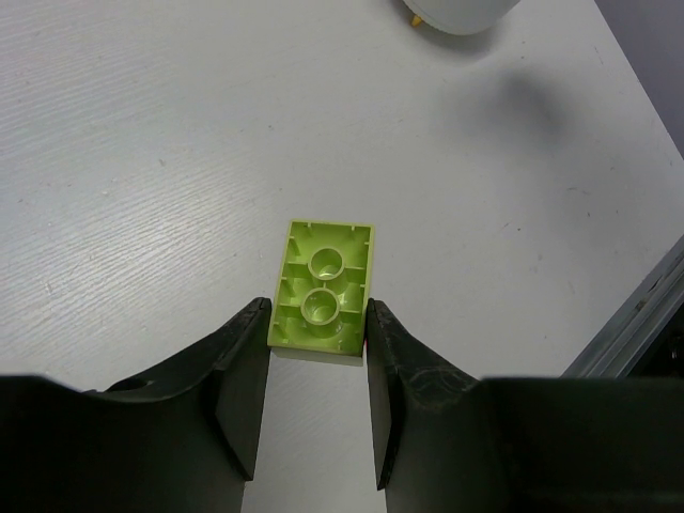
Let me know how far beyond point [275, 226] point [455, 58] sits along the viewing direction. Roughly 109 mm
Let me know how far beyond point [108, 50] point [616, 118] sits along the viewing direction. Roughly 225 mm
Let me know how far beyond point [66, 382] point [184, 192] sits along the viewing direction. Roughly 49 mm
What's the distance to point [376, 30] from the camera position? Roughly 406 mm
